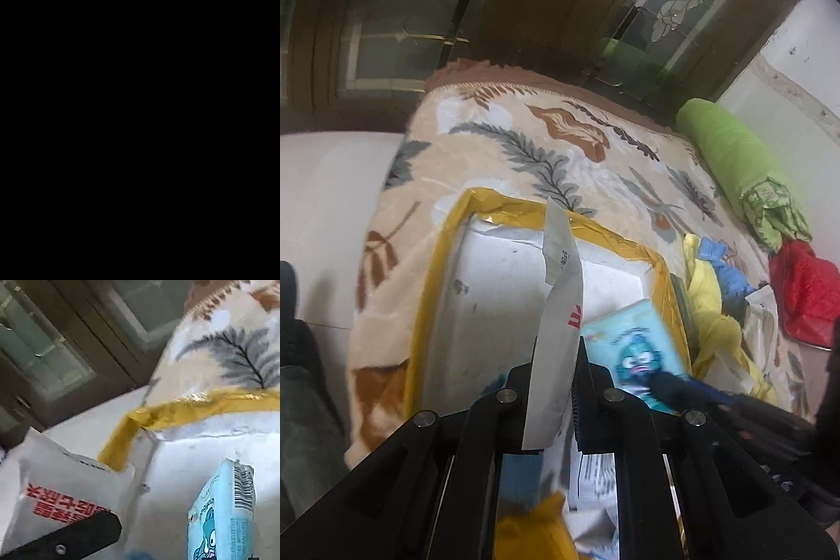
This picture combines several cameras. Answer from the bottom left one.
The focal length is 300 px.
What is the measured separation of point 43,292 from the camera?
119.4 centimetres

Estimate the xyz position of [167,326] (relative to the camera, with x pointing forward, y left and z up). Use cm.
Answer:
(115.9, -8.9, 36.9)

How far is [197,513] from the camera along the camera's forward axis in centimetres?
14.2

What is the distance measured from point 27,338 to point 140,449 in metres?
1.372

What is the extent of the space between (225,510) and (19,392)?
1.840 m

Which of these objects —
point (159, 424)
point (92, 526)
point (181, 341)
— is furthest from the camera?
point (181, 341)

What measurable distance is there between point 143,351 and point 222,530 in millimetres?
1221

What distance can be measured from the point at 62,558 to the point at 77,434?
1.479 meters

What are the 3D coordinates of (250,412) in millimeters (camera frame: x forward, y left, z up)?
(203, -77, 7)

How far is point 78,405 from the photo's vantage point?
65.93 inches

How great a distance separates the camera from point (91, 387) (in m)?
1.538

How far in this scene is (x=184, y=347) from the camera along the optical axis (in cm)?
40.9

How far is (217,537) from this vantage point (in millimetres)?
110

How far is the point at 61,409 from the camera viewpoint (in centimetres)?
175.0

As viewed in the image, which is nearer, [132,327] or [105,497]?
[105,497]

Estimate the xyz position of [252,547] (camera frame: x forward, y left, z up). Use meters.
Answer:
(0.101, -0.042, -0.048)

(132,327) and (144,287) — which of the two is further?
(132,327)

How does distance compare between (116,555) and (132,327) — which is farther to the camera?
(132,327)

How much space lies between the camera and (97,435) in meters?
1.410

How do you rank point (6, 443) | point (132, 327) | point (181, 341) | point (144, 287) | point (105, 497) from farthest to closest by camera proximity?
point (6, 443) > point (132, 327) > point (144, 287) > point (181, 341) > point (105, 497)

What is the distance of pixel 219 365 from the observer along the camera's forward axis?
0.301m

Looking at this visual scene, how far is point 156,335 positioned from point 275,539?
1129 millimetres
